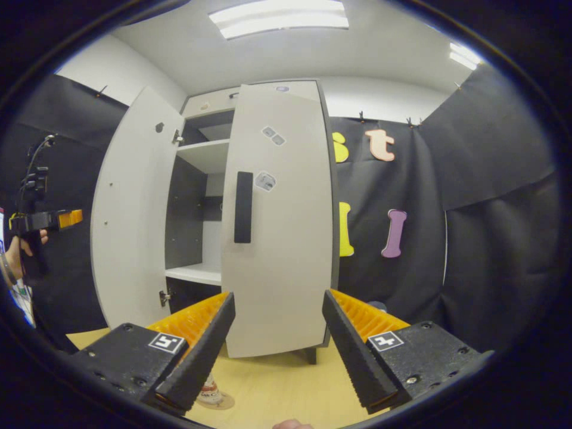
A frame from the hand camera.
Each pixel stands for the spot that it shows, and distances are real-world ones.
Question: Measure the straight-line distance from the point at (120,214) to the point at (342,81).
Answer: I get 173.8 cm.

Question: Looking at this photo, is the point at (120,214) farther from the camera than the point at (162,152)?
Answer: Nope

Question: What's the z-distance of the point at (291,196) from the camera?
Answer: Around 41.7 cm.

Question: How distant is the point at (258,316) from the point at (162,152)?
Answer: Just about 55.9 cm.

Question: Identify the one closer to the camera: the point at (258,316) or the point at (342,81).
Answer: Going with the point at (258,316).

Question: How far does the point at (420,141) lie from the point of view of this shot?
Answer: It's about 89.5 cm away.

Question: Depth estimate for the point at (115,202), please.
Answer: Its depth is about 29.2 cm.

